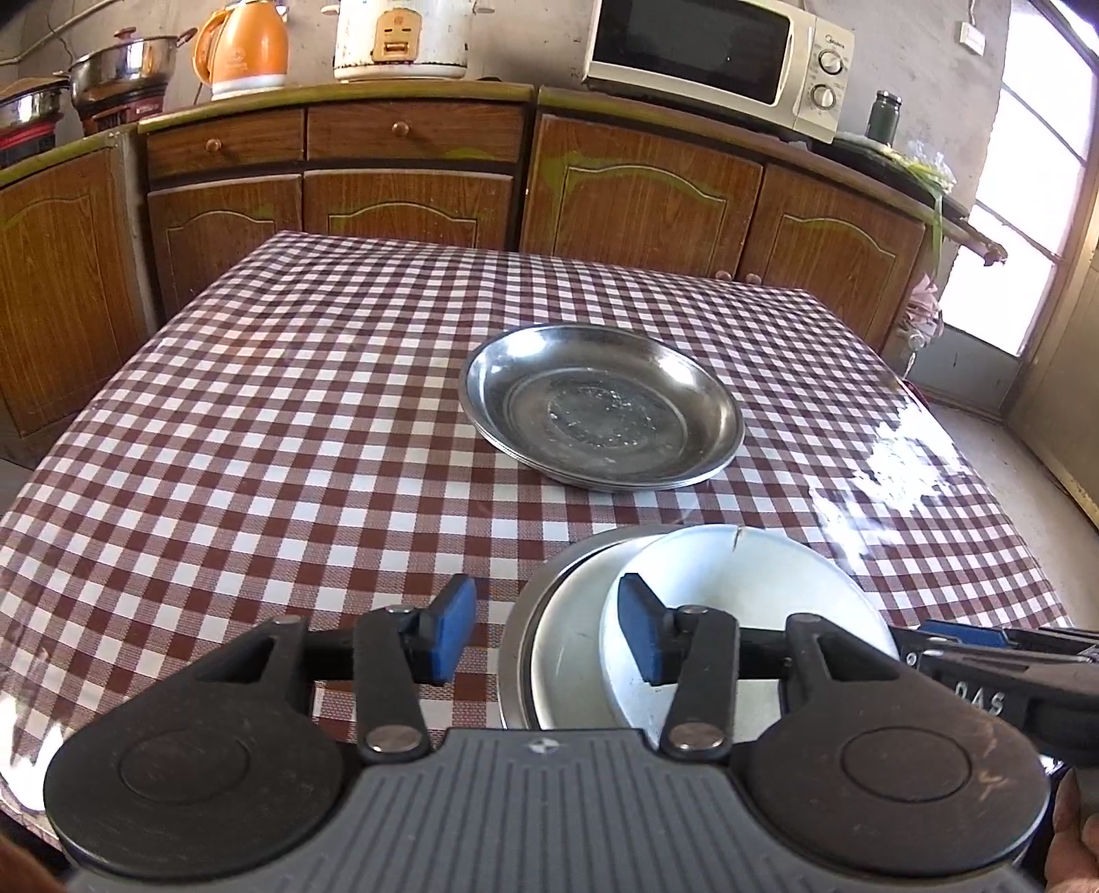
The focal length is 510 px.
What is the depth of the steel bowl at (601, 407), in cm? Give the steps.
True size ≈ 20.2 cm
Edges: (461, 380), (743, 436)
Apparent size = √((743 − 461)² + (436 − 380)²) = 288 px
Depth = focal length × true size / apparent size = 510 × 20.2 / 288 = 35.8 cm
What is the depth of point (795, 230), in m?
0.730
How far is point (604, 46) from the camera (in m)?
0.613
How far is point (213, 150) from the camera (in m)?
0.625
